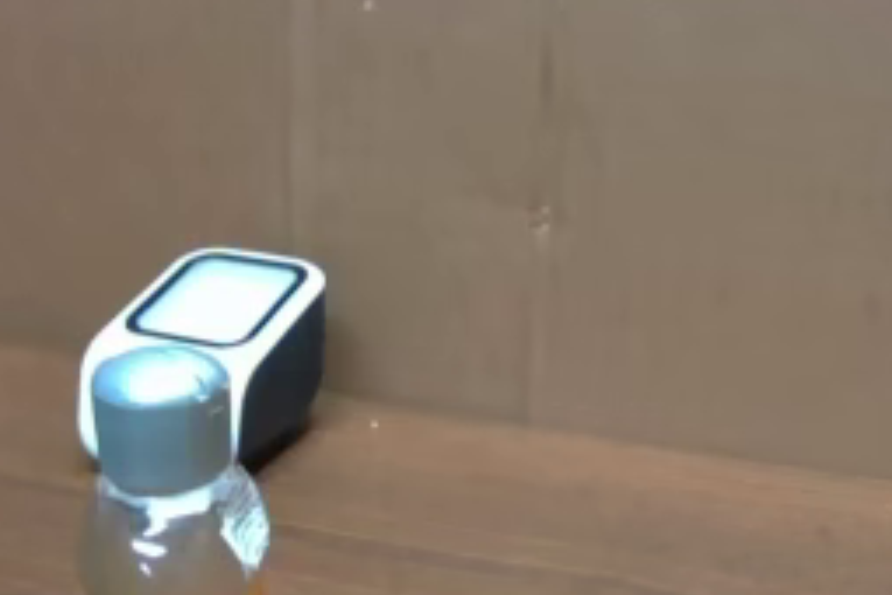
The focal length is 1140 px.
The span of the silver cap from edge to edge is 2.9 cm.
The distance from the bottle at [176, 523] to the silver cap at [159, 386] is 3.2 cm.
